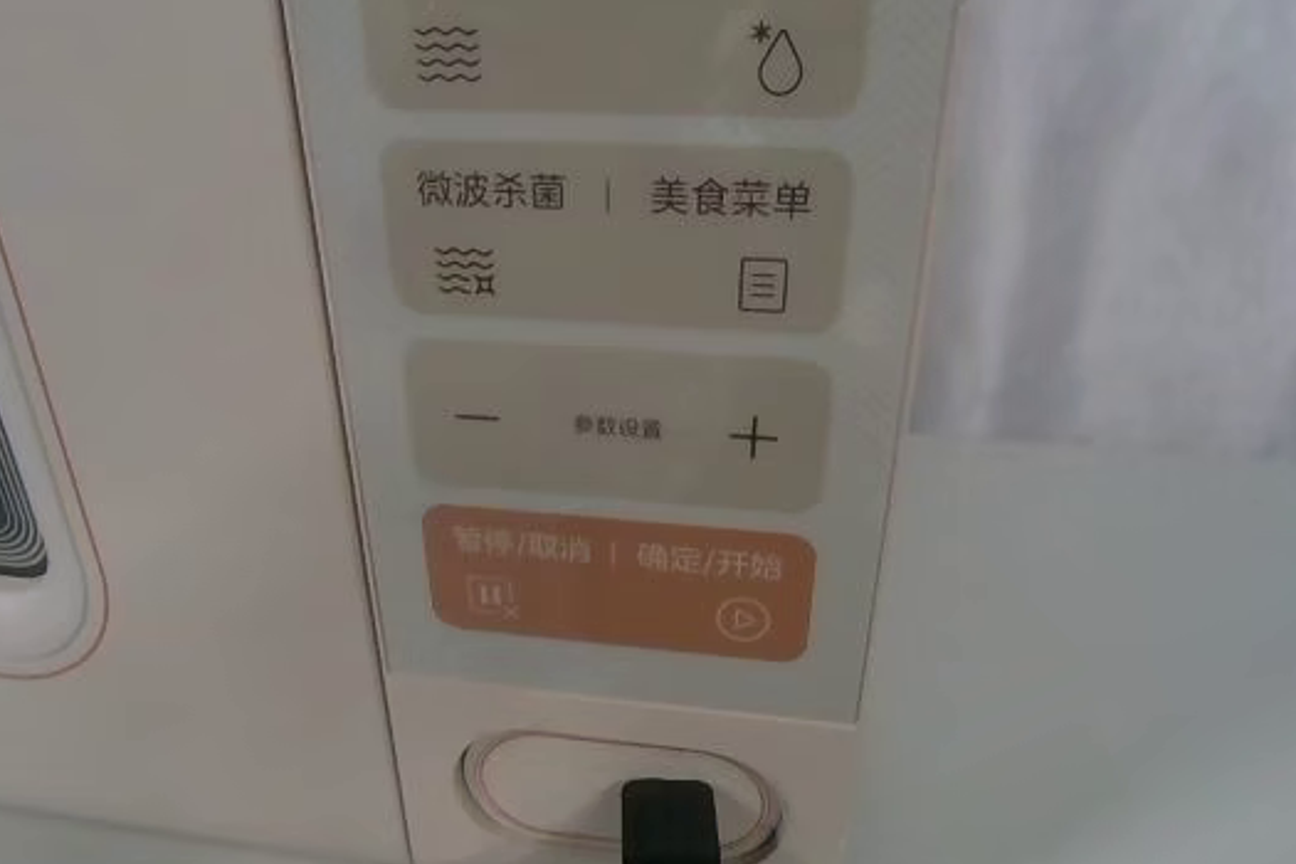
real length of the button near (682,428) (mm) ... 58
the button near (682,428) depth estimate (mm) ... 133
